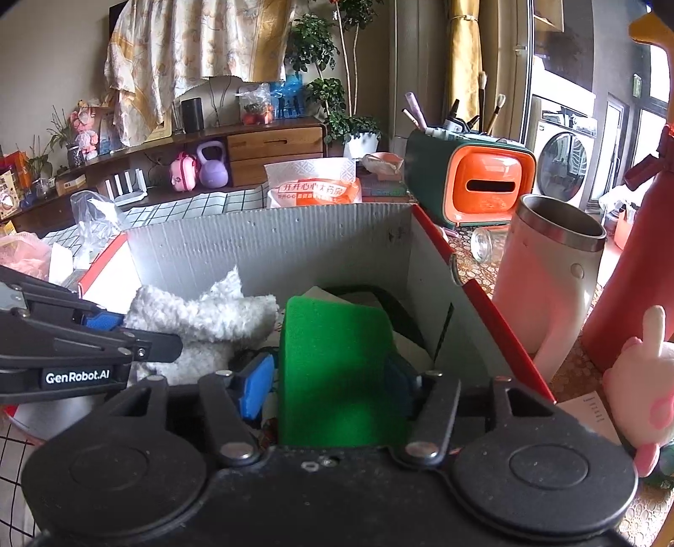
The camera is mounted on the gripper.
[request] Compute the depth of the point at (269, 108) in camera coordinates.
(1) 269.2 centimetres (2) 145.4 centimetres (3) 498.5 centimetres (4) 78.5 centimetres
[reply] (2) 145.4 centimetres
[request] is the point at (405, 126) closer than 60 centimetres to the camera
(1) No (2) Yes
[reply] (1) No
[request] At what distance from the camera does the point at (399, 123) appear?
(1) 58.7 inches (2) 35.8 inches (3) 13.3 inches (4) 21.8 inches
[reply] (1) 58.7 inches
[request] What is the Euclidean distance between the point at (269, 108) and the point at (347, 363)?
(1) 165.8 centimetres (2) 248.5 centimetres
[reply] (1) 165.8 centimetres
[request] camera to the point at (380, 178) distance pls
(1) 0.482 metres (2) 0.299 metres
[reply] (1) 0.482 metres
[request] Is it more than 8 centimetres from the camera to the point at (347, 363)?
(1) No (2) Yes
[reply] (2) Yes
